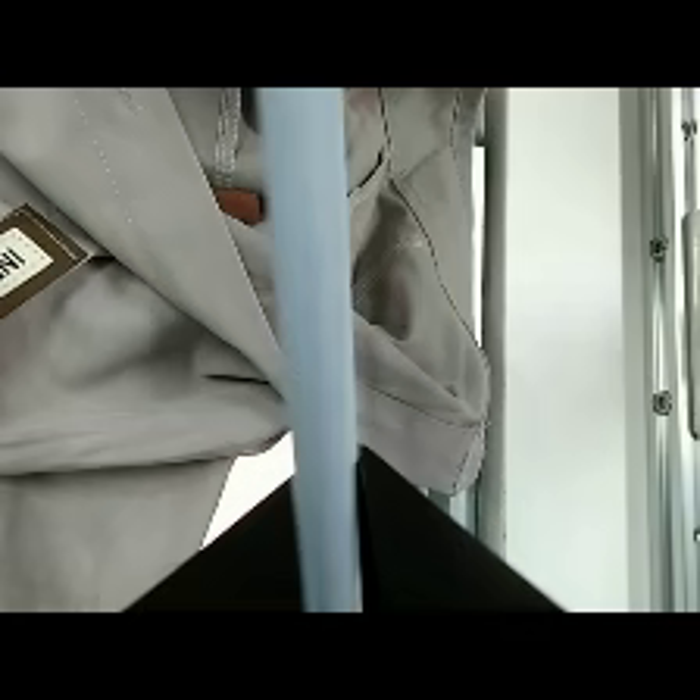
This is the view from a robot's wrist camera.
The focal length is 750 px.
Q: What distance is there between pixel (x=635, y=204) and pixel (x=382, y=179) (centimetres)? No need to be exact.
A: About 13 cm apart.
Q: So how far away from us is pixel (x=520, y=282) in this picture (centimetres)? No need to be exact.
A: Around 31 cm.
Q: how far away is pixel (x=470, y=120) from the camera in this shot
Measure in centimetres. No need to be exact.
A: Estimated at 31 cm.
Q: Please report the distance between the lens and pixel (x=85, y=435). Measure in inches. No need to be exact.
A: Close to 9 in.
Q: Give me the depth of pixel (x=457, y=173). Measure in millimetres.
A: 302 mm.
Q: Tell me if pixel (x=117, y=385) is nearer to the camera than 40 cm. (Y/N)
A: Y.
